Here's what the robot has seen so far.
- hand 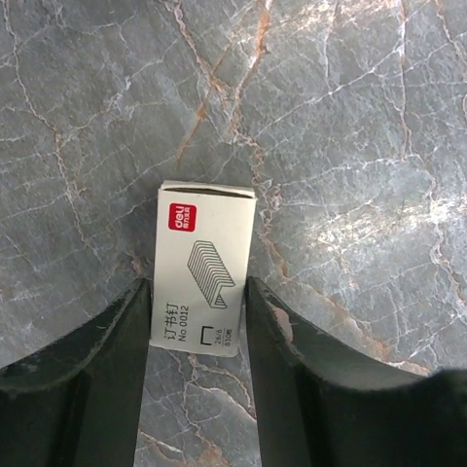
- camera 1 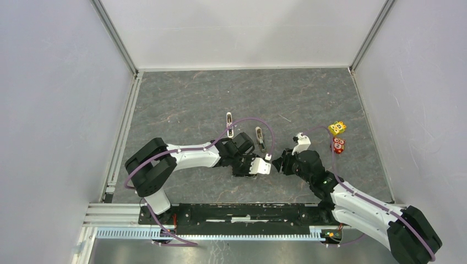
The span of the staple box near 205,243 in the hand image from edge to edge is 2.9 cm.
